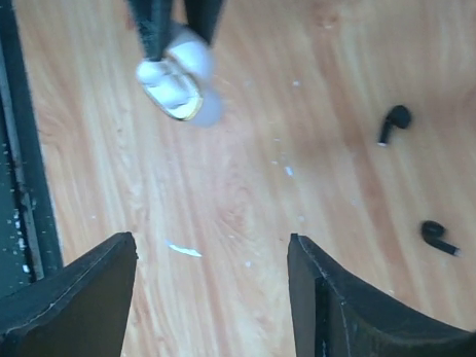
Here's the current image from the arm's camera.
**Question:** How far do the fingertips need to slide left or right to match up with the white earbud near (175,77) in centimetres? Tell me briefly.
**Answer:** Looks like 1.8 cm left.

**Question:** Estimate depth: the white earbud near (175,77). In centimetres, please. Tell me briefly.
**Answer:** 21.5 cm.

